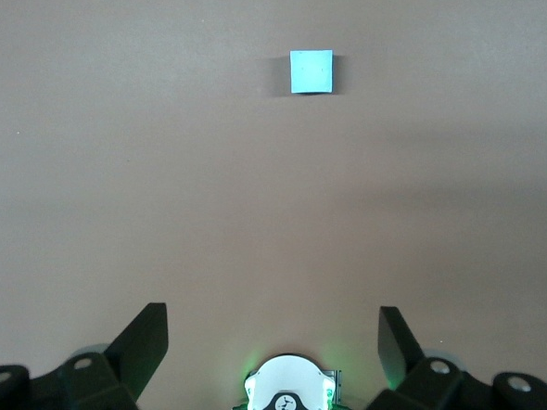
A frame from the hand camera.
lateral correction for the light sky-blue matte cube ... right
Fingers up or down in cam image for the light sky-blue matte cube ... up
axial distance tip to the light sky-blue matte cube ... 379 mm
